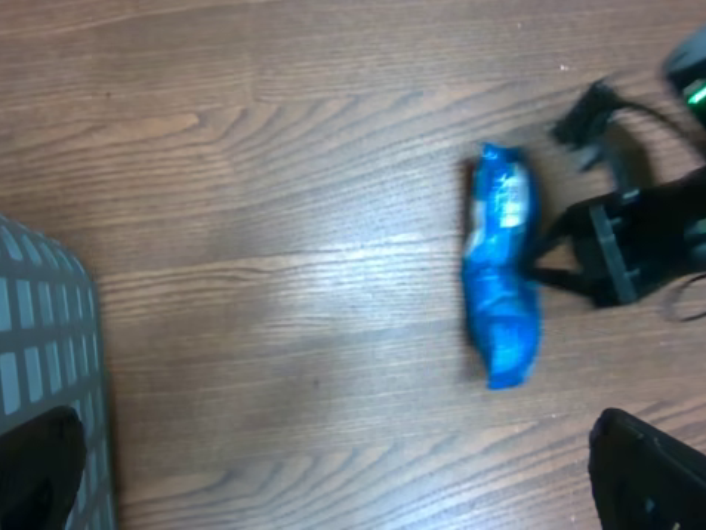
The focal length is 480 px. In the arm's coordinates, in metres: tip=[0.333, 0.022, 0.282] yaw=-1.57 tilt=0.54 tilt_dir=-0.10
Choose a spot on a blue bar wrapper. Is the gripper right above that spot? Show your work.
Blue bar wrapper: at (503, 317)
Where the gripper would land: (306, 336)
Offset right in the image ≈ 0.148 m
Offset up in the image ≈ 0.018 m
Image right, in the arm's axes = (cos(yaw), sin(yaw)) = (cos(-1.57), sin(-1.57)) = (0.001, -1.000)
Image up, in the arm's axes = (-sin(yaw), cos(yaw)) = (1.000, 0.001)
Move = offset right × image right + offset up × image up = 0.148 × (0.001, -1.000) + 0.018 × (1.000, 0.001) = (0.018, -0.148) m
Target = tip + move = (0.333, 0.022) + (0.018, -0.148) = (0.351, -0.126) m
Distance to move = √(0.018² + (-0.148)²) = 0.149 m
Lined up (within 0.02 m)? 0.149 ≥ 0.02, so no
